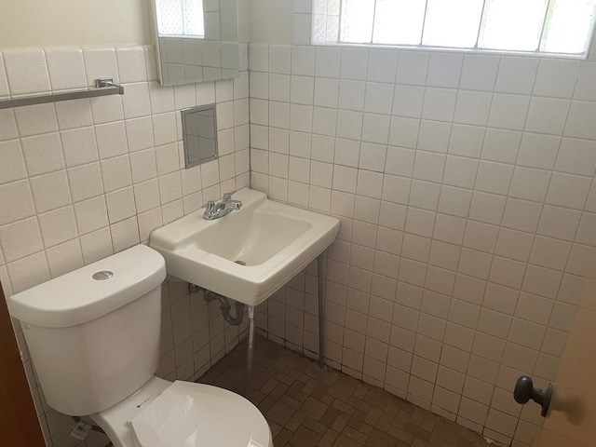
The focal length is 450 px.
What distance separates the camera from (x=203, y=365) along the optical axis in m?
2.13

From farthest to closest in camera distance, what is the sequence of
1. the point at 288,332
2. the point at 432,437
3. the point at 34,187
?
the point at 288,332 → the point at 432,437 → the point at 34,187

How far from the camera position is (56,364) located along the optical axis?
127 cm

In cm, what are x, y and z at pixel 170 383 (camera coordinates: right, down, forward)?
(-43, 54, 153)

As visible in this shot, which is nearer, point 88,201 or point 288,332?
point 88,201

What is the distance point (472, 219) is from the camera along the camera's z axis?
1609 mm

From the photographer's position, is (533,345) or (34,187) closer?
(34,187)

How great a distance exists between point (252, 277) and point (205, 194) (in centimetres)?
54

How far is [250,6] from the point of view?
179cm

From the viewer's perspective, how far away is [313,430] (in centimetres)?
188

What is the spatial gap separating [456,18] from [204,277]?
122 cm

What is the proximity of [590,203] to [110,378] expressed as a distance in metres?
1.58

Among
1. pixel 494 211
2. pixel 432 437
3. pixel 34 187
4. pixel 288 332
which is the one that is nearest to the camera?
pixel 34 187

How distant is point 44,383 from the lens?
4.33ft

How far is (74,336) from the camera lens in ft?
4.06

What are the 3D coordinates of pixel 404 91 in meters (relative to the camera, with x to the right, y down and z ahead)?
(0.38, -0.47, 1.59)

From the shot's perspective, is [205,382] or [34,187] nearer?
[34,187]

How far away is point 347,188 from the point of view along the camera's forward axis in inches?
72.2

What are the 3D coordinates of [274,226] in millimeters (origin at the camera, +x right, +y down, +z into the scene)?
(-105, 14, 1976)

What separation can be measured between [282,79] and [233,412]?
1.26m

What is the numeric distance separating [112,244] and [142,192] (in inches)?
8.1

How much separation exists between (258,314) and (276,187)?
0.74m

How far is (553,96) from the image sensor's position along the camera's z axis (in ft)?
4.46
